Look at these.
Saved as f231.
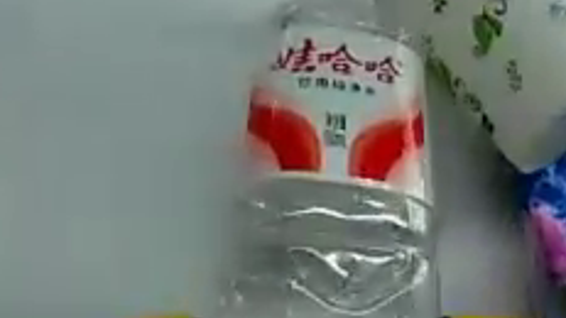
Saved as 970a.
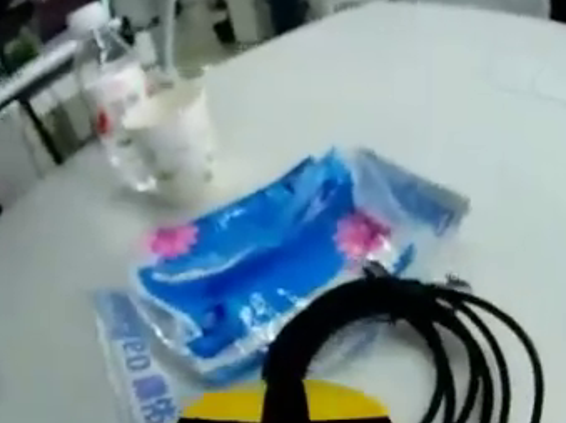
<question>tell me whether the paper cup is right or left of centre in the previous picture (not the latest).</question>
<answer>right</answer>
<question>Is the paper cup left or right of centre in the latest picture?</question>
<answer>left</answer>
